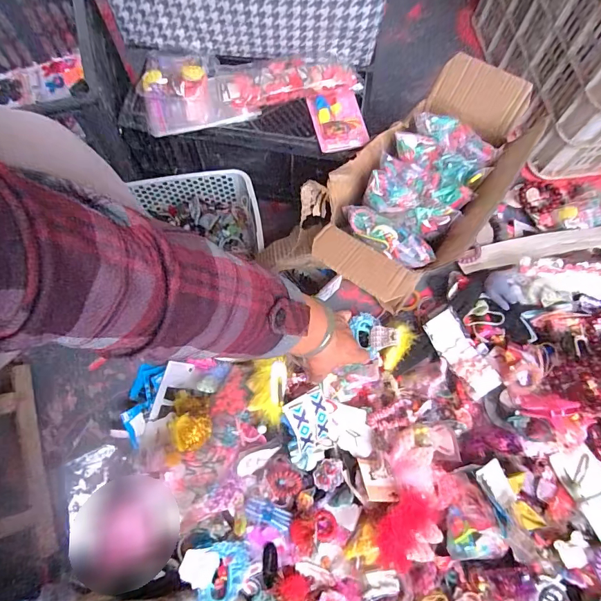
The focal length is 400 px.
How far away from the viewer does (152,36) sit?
64.3cm

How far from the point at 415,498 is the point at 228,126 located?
0.611 metres

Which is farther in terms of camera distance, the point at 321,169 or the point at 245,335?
the point at 321,169

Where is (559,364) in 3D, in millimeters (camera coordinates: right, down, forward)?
(422, 105, 655)

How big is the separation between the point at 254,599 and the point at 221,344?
0.451m

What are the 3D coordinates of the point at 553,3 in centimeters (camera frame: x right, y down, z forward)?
(46.4, -54.4, 74.4)

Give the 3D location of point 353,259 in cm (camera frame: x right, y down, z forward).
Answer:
(7.1, -5.6, 54.1)

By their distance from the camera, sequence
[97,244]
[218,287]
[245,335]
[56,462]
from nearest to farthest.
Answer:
[97,244] → [218,287] → [245,335] → [56,462]

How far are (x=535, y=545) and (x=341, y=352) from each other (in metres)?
0.413

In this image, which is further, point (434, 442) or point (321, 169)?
point (321, 169)

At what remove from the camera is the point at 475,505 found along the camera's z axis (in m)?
0.546

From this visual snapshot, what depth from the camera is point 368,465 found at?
57.9 centimetres

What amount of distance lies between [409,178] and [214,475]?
0.502 meters

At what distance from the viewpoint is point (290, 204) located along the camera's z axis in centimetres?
76.7

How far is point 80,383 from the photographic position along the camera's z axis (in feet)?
2.210

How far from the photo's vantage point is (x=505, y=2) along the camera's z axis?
86.7 centimetres

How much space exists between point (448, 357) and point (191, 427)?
1.389 ft

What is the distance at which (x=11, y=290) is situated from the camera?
188 mm

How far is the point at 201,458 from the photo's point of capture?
55.3 centimetres

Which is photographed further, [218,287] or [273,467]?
[273,467]

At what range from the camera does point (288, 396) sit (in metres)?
0.590

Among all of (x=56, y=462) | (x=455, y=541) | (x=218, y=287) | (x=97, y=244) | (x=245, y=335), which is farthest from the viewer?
(x=56, y=462)

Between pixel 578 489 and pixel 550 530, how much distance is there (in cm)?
7.3
